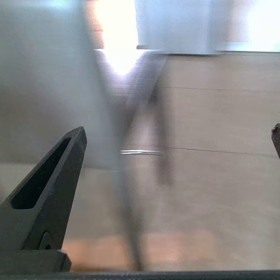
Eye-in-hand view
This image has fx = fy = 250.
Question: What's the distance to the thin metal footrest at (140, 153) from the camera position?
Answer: 117.6 centimeters.

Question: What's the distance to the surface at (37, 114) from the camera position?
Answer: 34.2 centimeters.

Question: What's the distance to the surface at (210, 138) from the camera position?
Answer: 120.3 centimeters.

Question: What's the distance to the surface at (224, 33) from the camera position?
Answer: 190.3 centimeters.

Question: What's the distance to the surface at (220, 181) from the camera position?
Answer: 99.4 centimeters.

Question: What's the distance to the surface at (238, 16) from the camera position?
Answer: 179.5 centimeters.

